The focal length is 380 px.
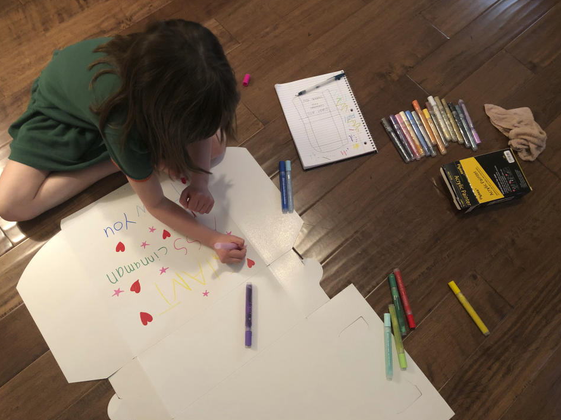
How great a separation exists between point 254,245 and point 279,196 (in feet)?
0.43

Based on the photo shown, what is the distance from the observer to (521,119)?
99 cm

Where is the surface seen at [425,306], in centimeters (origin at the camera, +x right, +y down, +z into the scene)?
(32, 21, 84)

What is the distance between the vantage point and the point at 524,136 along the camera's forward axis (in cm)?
96

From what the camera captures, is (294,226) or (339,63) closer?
(294,226)

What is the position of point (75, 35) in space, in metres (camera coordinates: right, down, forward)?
(-0.55, -0.47, 1.02)

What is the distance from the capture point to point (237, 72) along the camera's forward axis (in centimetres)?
100

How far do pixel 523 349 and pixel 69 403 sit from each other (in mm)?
932

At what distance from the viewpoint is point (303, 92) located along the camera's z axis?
99 cm

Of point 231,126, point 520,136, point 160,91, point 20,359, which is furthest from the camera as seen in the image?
point 520,136

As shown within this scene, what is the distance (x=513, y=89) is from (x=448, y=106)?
209mm

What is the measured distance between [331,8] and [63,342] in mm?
1077

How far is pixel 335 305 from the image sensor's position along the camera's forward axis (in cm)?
81

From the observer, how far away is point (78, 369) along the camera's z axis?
74cm

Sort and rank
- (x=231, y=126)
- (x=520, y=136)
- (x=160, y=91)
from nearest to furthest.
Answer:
(x=160, y=91) < (x=231, y=126) < (x=520, y=136)

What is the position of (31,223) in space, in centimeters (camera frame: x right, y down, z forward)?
(-55, 3, 84)

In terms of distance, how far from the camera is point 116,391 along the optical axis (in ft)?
2.40

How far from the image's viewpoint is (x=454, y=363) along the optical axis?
800 mm

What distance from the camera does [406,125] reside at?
0.97 metres

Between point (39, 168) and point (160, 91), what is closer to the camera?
point (160, 91)

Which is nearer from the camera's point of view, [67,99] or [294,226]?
[67,99]

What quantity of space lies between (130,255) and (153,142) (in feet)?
1.14

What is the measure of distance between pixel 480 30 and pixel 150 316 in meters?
1.18
